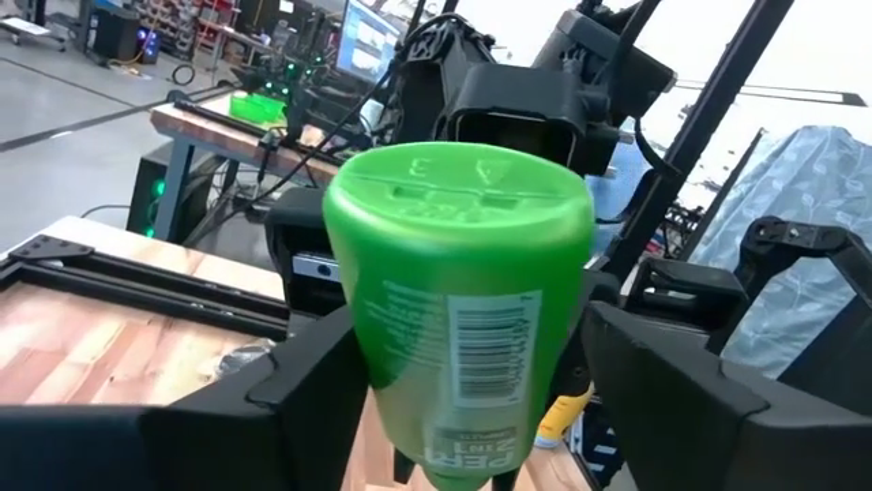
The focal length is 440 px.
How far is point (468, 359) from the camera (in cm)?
7.0
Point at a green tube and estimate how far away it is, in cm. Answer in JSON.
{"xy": [458, 218], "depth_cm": 6.1}
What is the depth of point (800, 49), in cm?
318.6
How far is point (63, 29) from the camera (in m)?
4.549
